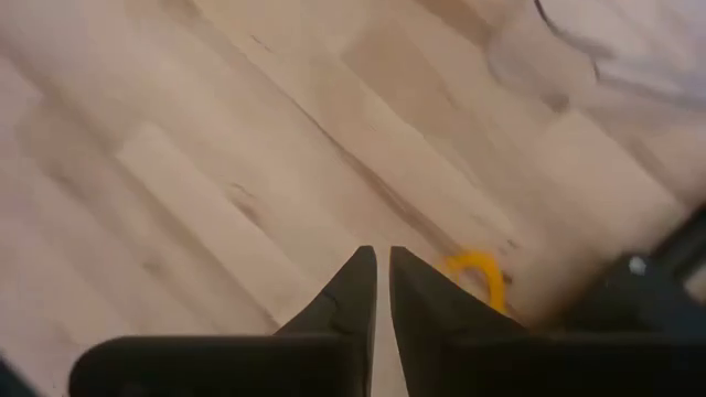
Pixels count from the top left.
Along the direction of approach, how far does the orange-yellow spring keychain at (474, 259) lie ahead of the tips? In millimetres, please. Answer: 142 mm
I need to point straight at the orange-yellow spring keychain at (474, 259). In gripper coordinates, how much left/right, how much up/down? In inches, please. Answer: right: 3.3 in / down: 3.2 in
